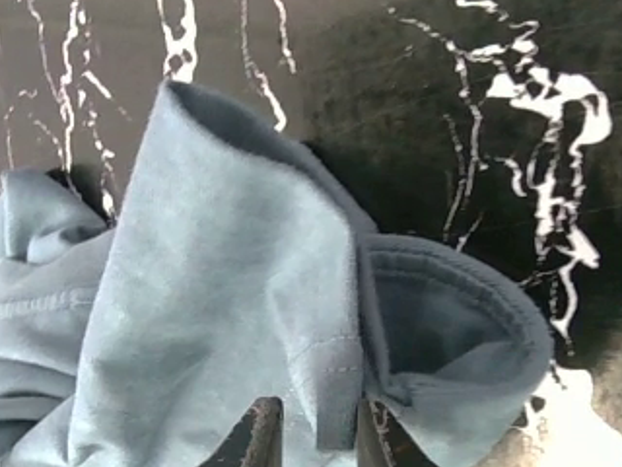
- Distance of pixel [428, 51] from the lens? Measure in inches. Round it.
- 8 in
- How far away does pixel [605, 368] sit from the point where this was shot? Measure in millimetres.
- 177 mm
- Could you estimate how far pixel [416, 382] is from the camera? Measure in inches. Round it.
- 7 in
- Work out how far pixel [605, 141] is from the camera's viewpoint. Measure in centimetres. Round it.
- 17 cm
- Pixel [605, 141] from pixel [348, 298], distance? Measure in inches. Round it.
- 3 in
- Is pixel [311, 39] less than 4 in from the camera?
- no
